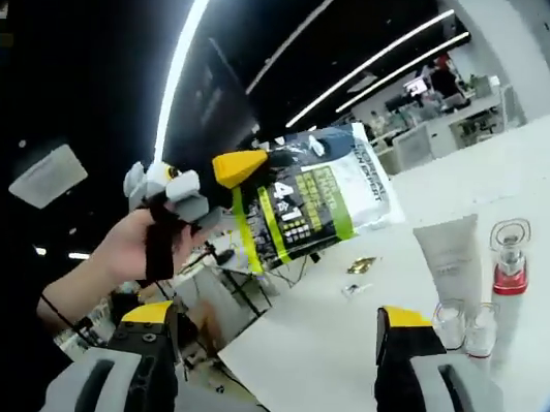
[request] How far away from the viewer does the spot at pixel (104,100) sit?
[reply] Approx. 1.687 m
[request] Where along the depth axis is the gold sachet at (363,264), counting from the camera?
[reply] Approx. 0.509 m
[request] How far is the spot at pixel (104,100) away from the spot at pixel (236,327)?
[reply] Approx. 2.727 m
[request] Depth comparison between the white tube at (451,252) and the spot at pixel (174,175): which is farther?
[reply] The spot at pixel (174,175)
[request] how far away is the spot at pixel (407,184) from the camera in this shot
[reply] Approx. 0.847 m
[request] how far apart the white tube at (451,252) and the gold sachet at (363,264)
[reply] Approx. 0.400 m
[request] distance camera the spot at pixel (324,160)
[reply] Approx. 0.190 m
